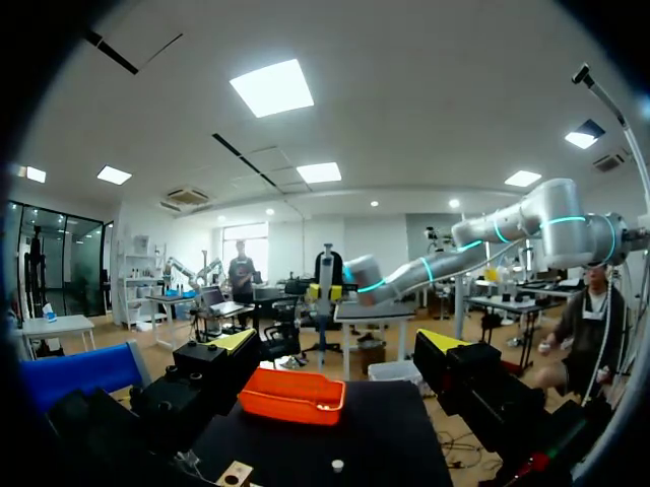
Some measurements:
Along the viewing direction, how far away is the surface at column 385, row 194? 3.901 m
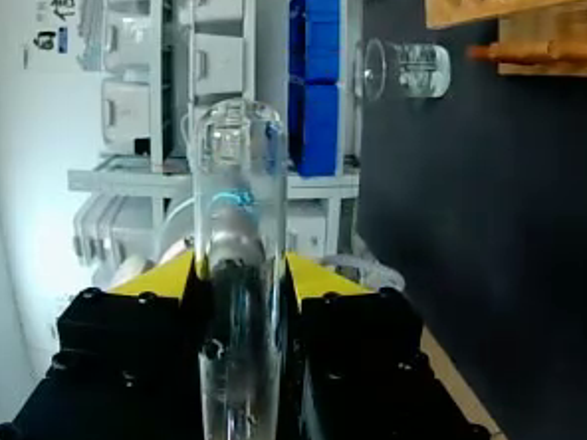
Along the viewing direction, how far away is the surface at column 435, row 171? 0.474 m
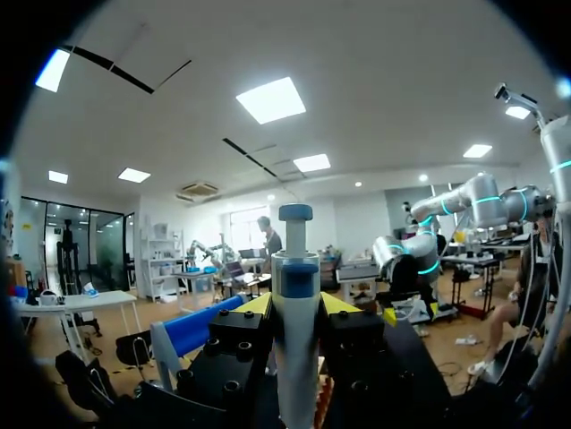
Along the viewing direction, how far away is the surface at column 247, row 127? 2.259 m
